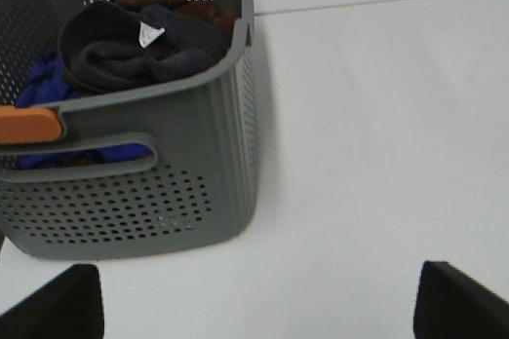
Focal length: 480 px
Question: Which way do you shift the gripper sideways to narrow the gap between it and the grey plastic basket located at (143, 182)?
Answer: Left

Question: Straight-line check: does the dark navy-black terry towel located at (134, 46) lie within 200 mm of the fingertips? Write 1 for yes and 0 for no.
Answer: 0

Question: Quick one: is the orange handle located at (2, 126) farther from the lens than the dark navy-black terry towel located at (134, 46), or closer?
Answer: Closer

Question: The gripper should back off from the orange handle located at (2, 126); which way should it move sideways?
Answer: Right

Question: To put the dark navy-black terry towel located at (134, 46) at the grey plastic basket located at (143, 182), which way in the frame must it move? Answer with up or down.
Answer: Down

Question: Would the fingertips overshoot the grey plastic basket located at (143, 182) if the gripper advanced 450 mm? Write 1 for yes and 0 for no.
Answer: 1

